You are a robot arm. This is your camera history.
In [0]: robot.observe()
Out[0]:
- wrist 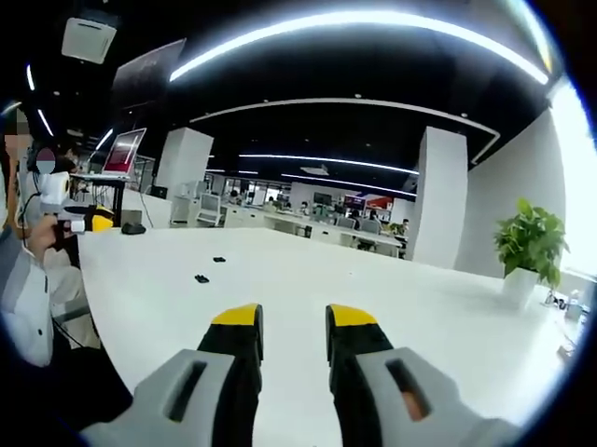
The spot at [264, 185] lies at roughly 17.0 ft from the camera.
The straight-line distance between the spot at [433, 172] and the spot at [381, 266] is 8.5 ft.
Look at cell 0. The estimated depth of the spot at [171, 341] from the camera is 0.5 ft.
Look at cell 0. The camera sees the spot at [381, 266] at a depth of 2.6 ft.
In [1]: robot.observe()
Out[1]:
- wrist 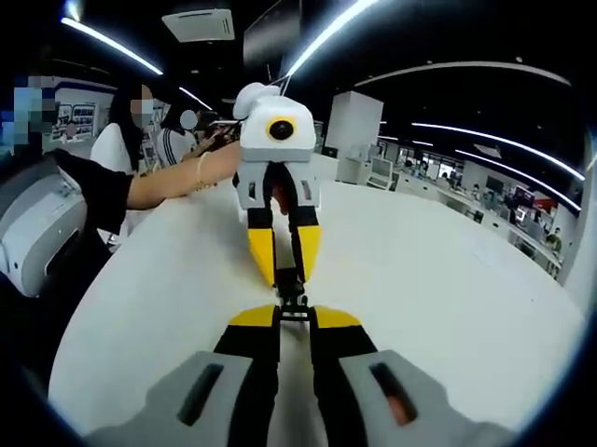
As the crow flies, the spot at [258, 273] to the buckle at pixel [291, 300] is 0.2 ft.
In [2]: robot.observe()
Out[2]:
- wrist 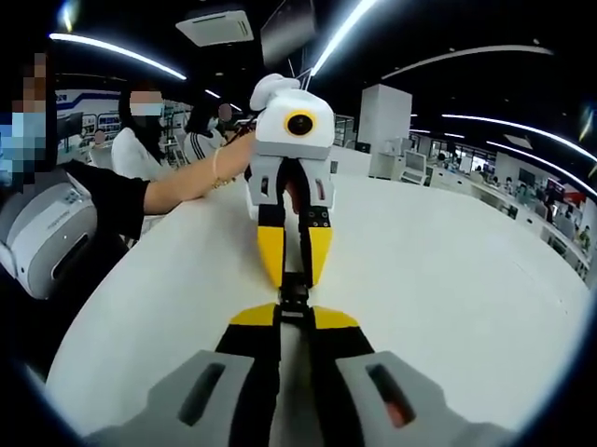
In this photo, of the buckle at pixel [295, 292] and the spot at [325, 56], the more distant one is the spot at [325, 56].
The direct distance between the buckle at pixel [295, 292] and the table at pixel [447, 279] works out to 0.6 ft.
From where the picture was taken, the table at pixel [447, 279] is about 0.6 ft away.
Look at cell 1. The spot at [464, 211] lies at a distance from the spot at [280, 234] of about 11.2 ft.
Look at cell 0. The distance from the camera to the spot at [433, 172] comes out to 8.0 ft.
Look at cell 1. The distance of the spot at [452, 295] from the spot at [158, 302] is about 1.1 ft.
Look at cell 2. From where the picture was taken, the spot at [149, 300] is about 0.4 ft away.
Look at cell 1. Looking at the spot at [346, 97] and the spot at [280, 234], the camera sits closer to the spot at [280, 234].
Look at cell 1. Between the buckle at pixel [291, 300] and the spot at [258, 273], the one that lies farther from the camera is the spot at [258, 273].
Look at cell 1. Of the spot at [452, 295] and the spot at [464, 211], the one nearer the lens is the spot at [452, 295].
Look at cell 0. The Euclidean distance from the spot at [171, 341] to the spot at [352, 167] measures 16.5 ft.
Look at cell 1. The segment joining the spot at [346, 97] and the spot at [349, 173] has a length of 6.9 ft.
